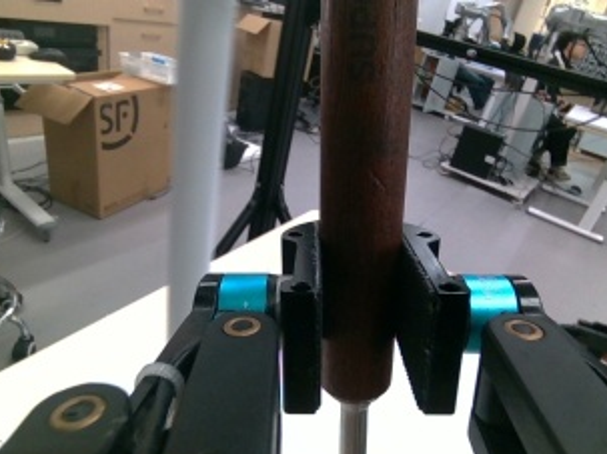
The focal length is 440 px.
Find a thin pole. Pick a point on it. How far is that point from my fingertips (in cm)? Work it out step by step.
Where the fingertips would meet: at (351, 268), depth ≈ 11.4 cm
Thin pole: at (199, 151), depth ≈ 16.0 cm
Ahead = object depth - fingertip depth = 16.0 - 11.4 = 4.6 cm
Right of the fingertips ≈ -5.2 cm
Down from the fingertips ≈ -4.0 cm
Total distance = sqrt(ahead^2 + right^2 + down^2) = sqrt(4.6^2 + (-5.2)^2 + (-4.0)^2) = 8.0 cm
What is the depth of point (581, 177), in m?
3.678
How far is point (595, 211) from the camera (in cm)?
280.4
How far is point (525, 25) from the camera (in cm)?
426.9
